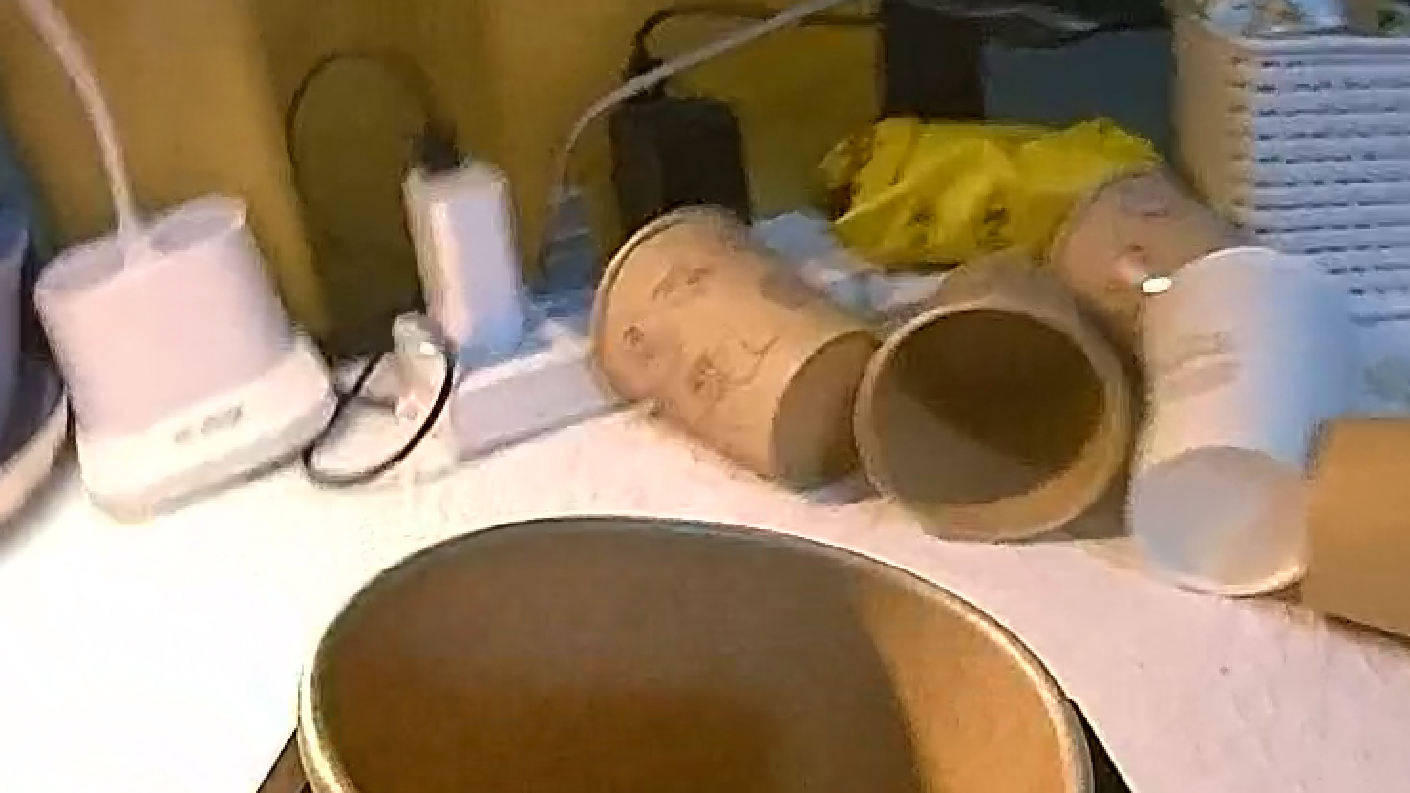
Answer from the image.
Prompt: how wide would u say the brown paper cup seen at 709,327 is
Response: Close to 60 millimetres.

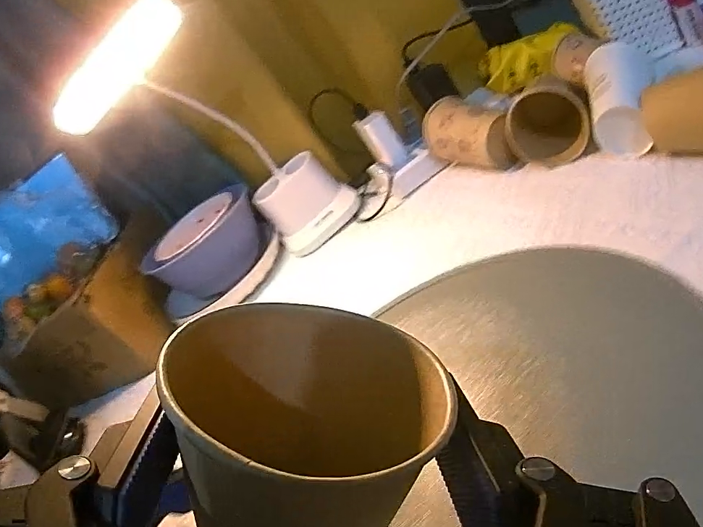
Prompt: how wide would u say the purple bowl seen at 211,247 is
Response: Close to 135 millimetres.

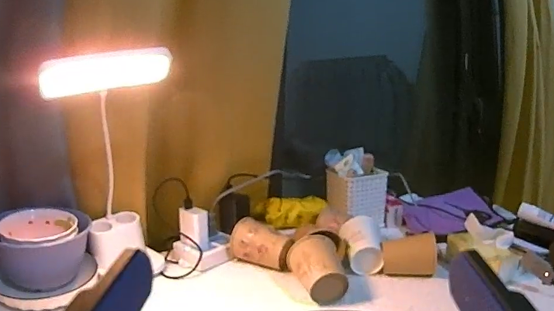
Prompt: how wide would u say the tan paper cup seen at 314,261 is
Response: Close to 58 millimetres.

